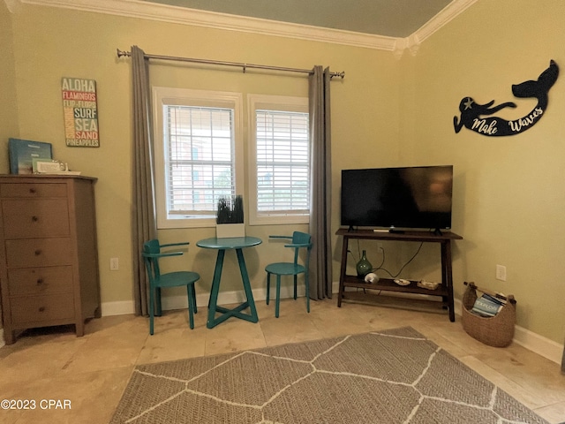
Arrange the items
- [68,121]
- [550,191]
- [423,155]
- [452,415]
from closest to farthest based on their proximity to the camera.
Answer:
1. [452,415]
2. [550,191]
3. [68,121]
4. [423,155]

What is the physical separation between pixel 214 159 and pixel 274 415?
221 cm

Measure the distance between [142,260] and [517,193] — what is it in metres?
3.19

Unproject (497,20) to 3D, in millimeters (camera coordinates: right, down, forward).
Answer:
(1712, -1522, 2137)

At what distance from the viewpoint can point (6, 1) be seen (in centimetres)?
217

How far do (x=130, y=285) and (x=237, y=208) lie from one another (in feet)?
4.28

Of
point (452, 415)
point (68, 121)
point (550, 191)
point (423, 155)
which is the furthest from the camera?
point (423, 155)

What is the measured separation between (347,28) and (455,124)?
149 centimetres

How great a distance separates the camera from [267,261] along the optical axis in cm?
294

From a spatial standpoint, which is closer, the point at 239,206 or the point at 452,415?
the point at 452,415

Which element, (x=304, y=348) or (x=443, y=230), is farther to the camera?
(x=443, y=230)

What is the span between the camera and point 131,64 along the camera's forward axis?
2410 millimetres

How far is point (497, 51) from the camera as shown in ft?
7.04

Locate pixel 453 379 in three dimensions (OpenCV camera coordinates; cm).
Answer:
(105, 103, 165)

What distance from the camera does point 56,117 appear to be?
7.82 feet

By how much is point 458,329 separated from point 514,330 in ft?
1.20

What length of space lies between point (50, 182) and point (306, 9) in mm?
2638

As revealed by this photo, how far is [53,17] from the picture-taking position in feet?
7.62

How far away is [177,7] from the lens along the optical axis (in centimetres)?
247

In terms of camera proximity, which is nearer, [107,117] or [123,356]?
[123,356]

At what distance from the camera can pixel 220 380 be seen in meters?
1.66

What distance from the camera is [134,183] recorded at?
2.45 meters

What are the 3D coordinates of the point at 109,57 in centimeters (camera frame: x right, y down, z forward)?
(-158, -140, 244)
